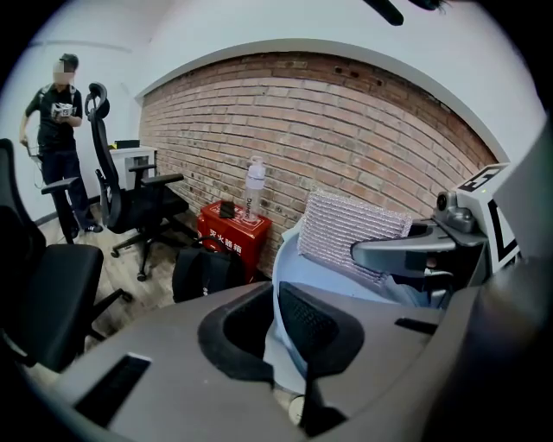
- Quick check: how far is the bottle seen at (254, 184) from the point at (284, 102) in mm? Answer in JSON.
- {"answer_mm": 450}
- which one is more distant the point at (173, 116) or the bottle seen at (254, 184)
Answer in JSON.
- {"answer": "point at (173, 116)"}
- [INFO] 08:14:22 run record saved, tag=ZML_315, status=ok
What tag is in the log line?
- The tag in the log line is ZML_315.
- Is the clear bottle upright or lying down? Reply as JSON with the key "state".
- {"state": "upright"}
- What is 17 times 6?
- 17 times 6 is 102.
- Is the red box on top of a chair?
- No, the red box is on the floor by the brick wall.
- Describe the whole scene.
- A wide-angle view shows a room with a brick wall framed by white walls, and a gripper in the foreground. Black office chairs and a standing person in dark clothes are on the left. A red box with a bottle on it stands by the wall, near a black bag and a light blue item with a patterned cloth or cushion.
